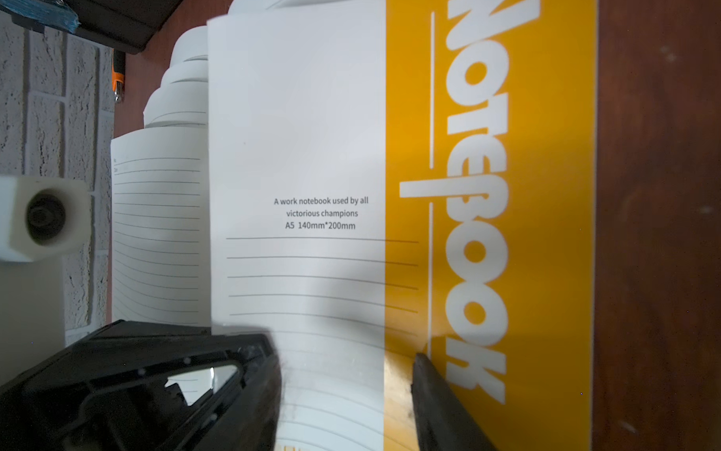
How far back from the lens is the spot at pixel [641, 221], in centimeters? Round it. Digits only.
7
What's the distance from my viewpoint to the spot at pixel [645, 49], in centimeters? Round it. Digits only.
7
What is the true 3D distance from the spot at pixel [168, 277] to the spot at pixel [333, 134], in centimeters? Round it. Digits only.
16
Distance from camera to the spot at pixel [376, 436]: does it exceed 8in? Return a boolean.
False
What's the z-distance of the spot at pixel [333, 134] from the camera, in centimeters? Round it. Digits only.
11
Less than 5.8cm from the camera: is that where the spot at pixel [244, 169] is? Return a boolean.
False
